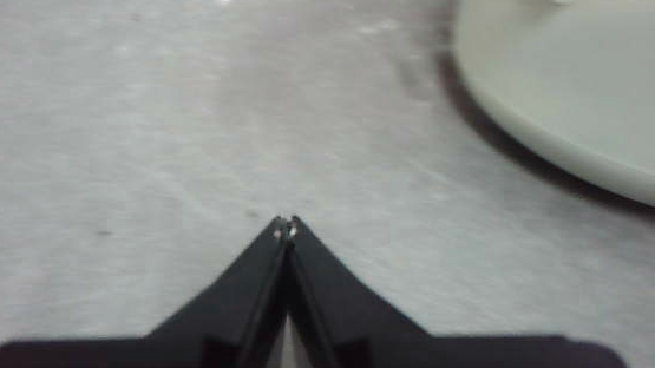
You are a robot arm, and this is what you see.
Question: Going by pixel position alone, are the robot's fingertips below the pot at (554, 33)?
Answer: Yes

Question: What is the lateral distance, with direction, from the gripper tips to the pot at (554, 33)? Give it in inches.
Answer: Right 4.5 in

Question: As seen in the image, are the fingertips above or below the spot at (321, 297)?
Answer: Above

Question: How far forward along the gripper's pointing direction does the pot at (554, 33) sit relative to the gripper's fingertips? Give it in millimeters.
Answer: Around 115 mm

